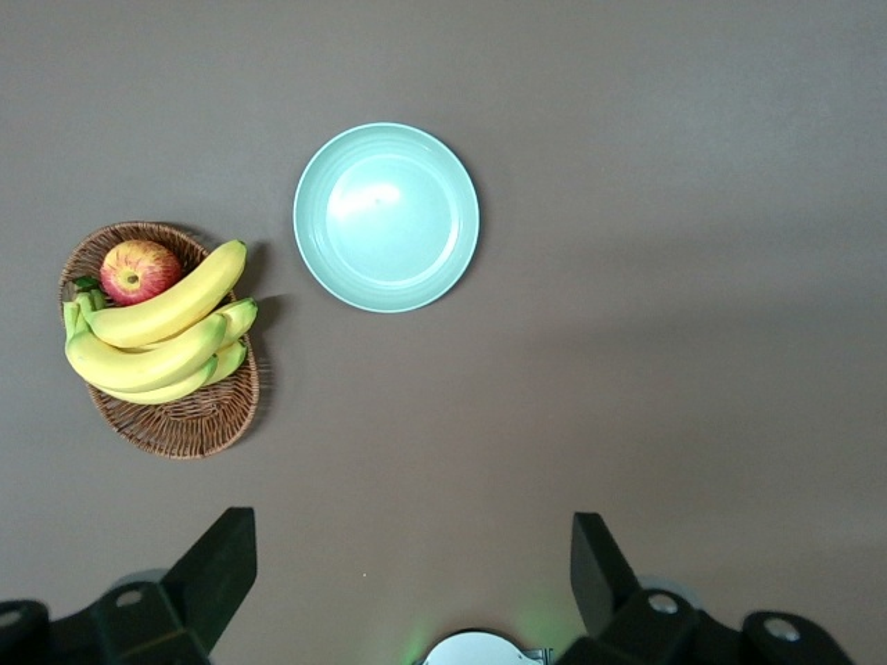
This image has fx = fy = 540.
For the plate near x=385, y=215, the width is 0.197 metres.
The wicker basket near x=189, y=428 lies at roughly 0.647 metres from the camera.
